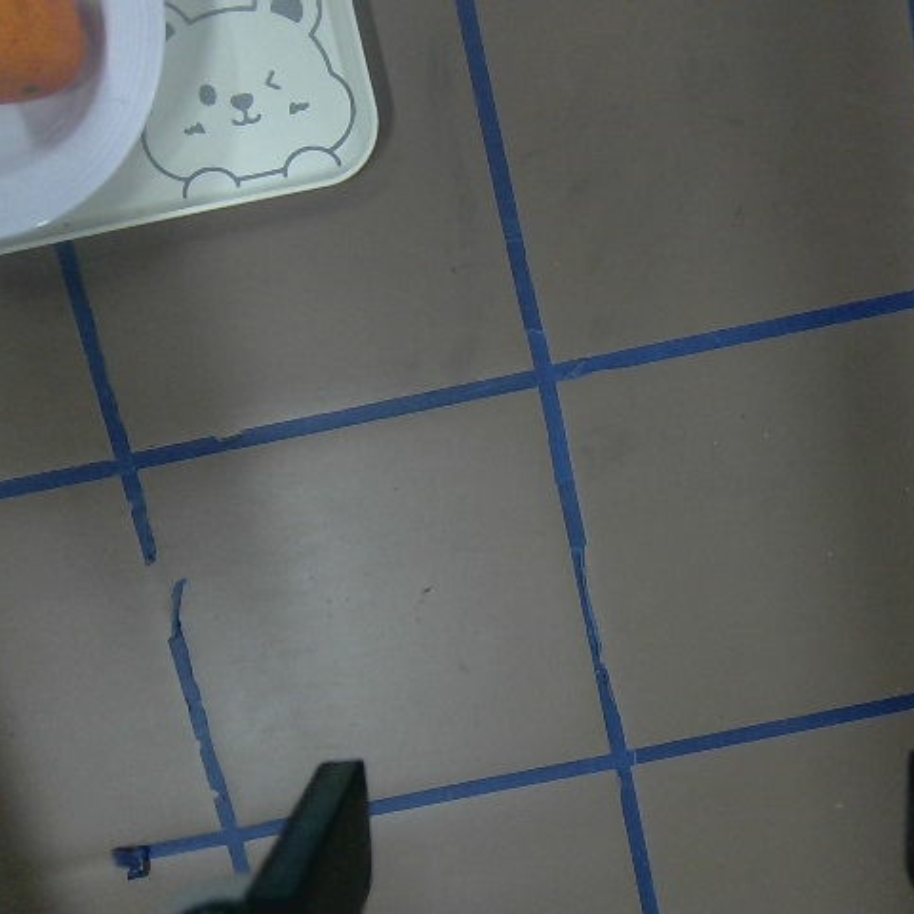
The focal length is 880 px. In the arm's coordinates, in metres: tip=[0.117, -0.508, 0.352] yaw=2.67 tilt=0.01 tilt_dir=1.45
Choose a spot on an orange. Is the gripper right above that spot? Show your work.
Orange: pixel (18, 48)
Going straight down, the gripper lands at: (586, 493)
Error right in the picture ≈ -0.267 m
Error up in the picture ≈ 0.226 m
Picture right, in the arm's axes = (cos(yaw), sin(yaw)) = (cos(2.67), sin(2.67)) = (-0.891, 0.454)
Picture up, in the arm's axes = (-sin(yaw), cos(yaw)) = (-0.454, -0.891)
Move = error right × picture right + error up × picture up = -0.267 × (-0.891, 0.454) + 0.226 × (-0.454, -0.891) = (0.135, -0.323) m
Goal = tip + move = (0.117, -0.508) + (0.135, -0.323) = (0.252, -0.831) m
Distance to move = √(0.135² + (-0.323)²) = 0.350 m
Lined up (within 0.02 m)? 0.350 ≥ 0.02, so no
